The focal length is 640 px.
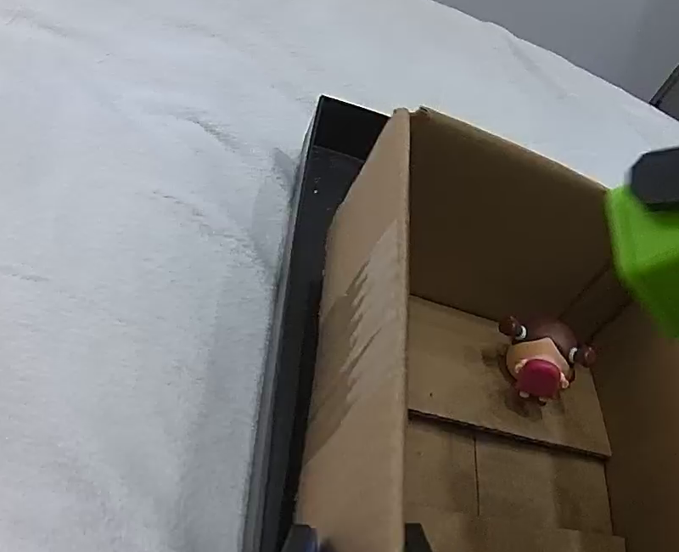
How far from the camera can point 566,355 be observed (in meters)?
0.275

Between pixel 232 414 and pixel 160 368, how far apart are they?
0.110 ft

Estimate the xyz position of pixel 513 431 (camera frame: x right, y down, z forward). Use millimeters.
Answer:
(74, 65, 257)

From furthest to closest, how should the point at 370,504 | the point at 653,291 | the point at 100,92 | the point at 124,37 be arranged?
the point at 124,37 → the point at 100,92 → the point at 653,291 → the point at 370,504

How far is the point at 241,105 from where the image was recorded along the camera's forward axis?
38.3 centimetres

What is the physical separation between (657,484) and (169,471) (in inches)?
7.76

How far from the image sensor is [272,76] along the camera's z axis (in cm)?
42.1

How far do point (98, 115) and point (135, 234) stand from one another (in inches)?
3.92

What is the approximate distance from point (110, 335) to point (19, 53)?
23.8cm

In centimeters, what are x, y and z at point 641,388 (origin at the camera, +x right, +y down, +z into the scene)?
(13.8, 4.7, 26.2)

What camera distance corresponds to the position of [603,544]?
232mm

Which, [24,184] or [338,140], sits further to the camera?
[338,140]

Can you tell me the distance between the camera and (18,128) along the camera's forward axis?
30.6 centimetres

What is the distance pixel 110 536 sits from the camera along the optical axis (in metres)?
0.187

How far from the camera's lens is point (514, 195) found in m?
0.253

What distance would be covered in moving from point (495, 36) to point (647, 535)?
1.823ft

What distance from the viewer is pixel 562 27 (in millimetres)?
1579

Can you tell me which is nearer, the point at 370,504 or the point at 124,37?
the point at 370,504

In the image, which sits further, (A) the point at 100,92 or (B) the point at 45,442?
(A) the point at 100,92

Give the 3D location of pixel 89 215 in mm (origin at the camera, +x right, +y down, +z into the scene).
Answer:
(-116, -31, 280)

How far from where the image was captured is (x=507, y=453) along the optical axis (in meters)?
0.253

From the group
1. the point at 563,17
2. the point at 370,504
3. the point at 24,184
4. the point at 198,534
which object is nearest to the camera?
the point at 370,504
